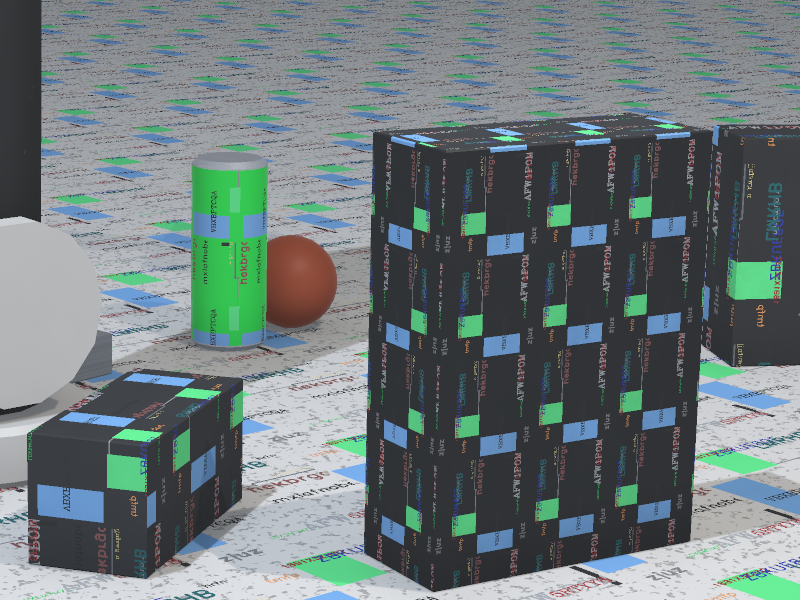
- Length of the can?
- Approximately 0.14 metres
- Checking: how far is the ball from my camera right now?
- Approximately 1.65 metres
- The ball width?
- Approximately 0.05 metres
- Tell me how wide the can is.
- Approximately 0.05 metres
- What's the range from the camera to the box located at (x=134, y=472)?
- Approximately 1.15 metres
